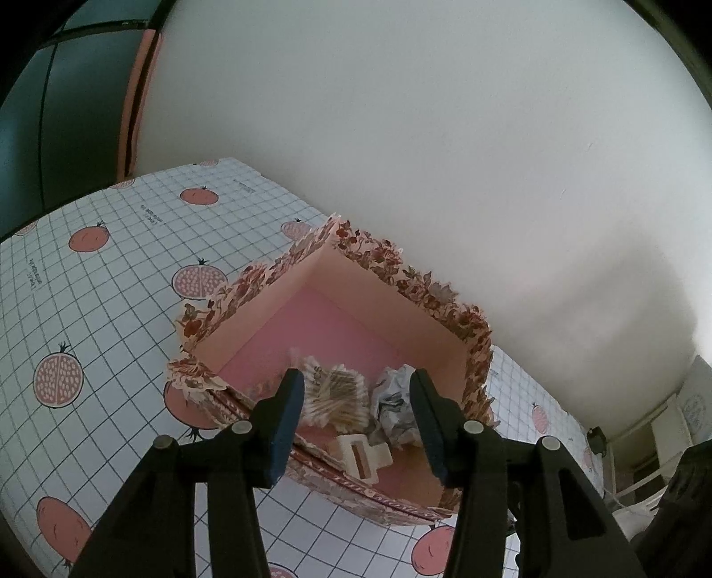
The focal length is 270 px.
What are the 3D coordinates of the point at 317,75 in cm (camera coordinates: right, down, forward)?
(-8.2, -51.2, 44.4)

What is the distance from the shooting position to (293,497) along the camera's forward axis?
0.631 ft

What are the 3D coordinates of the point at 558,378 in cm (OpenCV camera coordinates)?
(50.9, 18.2, 52.6)

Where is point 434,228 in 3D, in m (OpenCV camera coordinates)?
(0.160, -0.154, 0.516)

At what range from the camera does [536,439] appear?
0.376 m

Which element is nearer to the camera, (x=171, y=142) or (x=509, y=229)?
(x=509, y=229)

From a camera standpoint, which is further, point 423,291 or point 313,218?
point 313,218

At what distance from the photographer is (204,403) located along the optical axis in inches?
7.10

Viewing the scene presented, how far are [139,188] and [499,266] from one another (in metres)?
0.707

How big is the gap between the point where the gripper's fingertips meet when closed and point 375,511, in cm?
13.6

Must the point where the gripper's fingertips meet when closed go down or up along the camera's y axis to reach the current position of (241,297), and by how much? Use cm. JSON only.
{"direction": "up", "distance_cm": 4.1}

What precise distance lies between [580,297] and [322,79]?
0.728 m

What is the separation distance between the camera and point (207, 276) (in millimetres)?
307

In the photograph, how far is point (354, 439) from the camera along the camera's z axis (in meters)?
0.229

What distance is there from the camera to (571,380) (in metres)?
0.511

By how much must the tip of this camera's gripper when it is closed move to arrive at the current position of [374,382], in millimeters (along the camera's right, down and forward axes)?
(24, 56, 185)

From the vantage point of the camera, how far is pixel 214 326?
0.593ft

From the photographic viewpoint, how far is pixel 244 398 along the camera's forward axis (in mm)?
137

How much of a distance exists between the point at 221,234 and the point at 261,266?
0.225 meters

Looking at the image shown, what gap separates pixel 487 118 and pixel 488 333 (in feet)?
1.280

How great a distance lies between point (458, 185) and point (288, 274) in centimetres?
37.5

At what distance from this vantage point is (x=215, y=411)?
173mm

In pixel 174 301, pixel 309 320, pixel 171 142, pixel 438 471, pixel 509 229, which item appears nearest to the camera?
pixel 438 471

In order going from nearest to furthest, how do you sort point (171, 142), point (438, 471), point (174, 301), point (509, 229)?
point (438, 471) < point (174, 301) < point (509, 229) < point (171, 142)

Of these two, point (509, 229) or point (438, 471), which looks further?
point (509, 229)

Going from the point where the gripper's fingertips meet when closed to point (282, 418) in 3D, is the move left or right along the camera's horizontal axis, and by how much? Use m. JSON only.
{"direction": "left", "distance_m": 0.023}

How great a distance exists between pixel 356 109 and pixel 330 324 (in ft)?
1.460
